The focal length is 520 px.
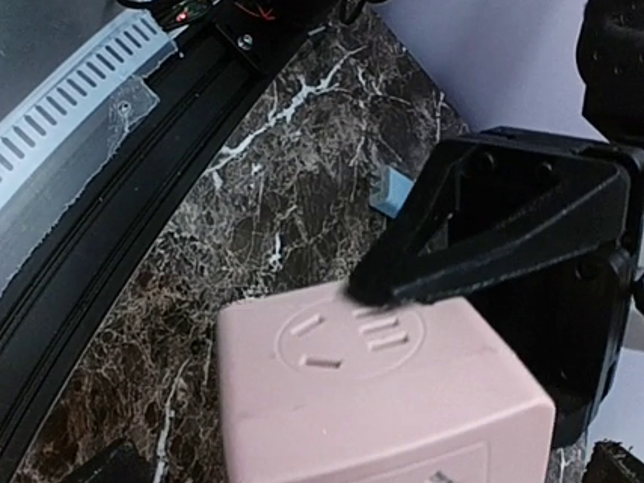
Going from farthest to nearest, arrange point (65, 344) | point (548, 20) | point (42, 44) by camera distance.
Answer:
1. point (548, 20)
2. point (42, 44)
3. point (65, 344)

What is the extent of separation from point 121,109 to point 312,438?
31.1cm

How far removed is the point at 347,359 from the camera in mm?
100

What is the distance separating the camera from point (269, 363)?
102 millimetres

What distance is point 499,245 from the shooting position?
117 millimetres

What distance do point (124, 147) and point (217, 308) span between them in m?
0.128

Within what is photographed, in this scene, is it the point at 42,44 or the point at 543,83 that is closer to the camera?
the point at 42,44

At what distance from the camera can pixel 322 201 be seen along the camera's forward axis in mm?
454

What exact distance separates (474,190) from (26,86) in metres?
0.287

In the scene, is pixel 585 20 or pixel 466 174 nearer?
pixel 466 174

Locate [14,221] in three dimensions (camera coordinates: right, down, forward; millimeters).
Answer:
(-181, -10, 268)

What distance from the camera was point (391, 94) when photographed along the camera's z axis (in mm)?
583

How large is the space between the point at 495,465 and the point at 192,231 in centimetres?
30.2

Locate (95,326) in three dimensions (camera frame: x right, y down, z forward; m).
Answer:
(-0.137, 0.052, 0.290)

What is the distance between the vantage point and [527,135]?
16.7cm

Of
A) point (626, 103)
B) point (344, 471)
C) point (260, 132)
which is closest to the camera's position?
point (344, 471)

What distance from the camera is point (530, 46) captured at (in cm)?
61.4

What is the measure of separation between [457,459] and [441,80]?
687 millimetres

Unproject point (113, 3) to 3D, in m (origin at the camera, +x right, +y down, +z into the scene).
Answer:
(-0.165, -0.180, 0.350)

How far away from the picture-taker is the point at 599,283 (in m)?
0.144

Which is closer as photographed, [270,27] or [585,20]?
[585,20]

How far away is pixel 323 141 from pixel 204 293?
20.0 centimetres

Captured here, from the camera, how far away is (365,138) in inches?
20.58
